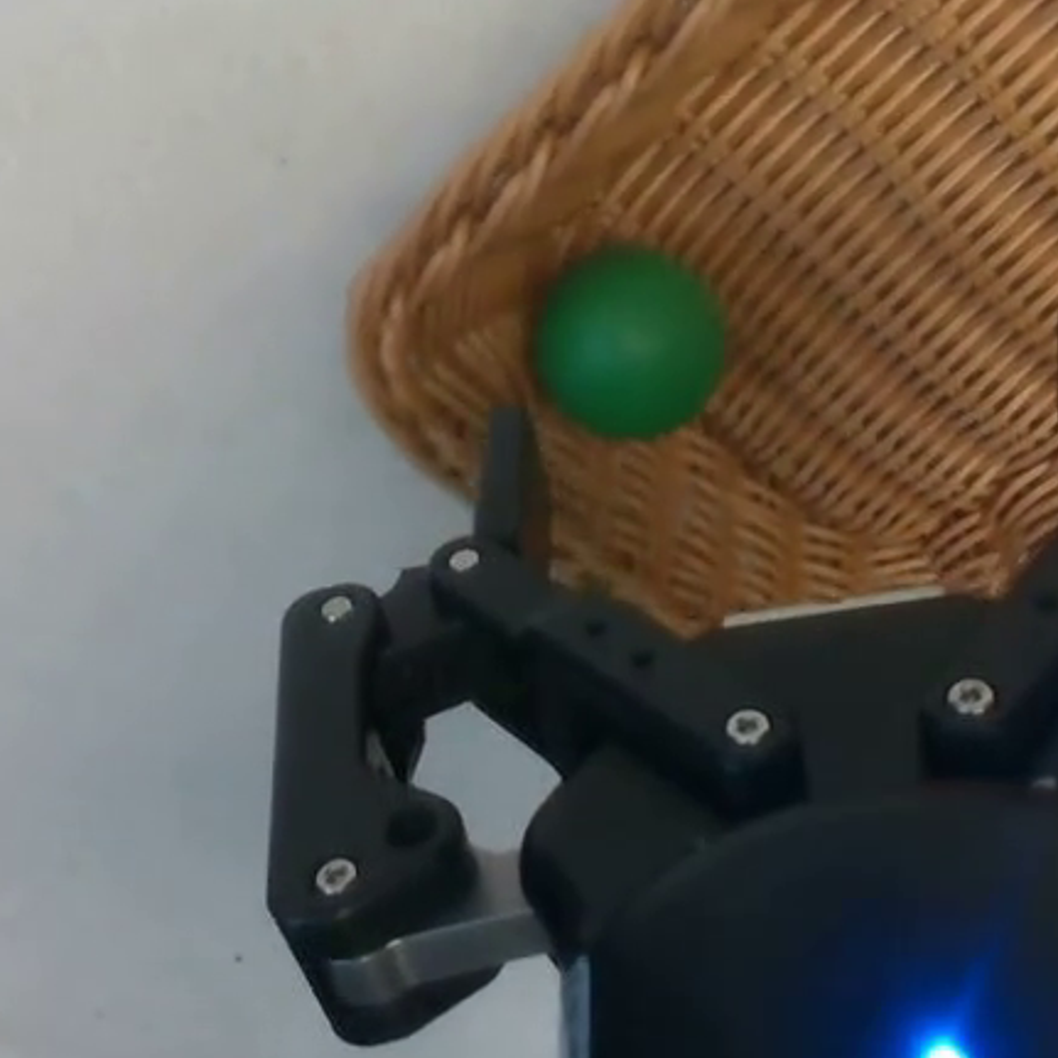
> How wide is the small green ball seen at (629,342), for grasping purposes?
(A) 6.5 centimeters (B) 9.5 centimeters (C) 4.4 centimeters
(C)
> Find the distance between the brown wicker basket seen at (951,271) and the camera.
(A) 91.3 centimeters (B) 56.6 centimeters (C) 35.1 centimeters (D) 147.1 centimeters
(C)
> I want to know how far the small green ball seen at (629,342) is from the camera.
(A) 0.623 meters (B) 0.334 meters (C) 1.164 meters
(B)
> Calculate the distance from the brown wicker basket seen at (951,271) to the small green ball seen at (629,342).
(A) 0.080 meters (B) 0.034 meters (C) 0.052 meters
(A)
